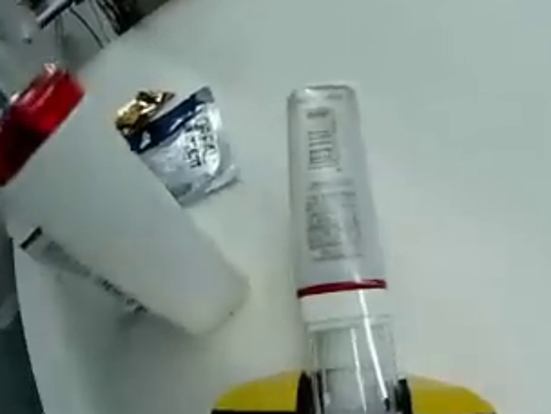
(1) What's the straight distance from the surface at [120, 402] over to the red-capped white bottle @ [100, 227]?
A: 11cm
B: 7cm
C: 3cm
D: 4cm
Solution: A
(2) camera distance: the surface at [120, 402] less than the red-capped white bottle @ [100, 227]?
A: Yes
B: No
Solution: B
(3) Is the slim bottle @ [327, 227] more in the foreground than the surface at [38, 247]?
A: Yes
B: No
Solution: A
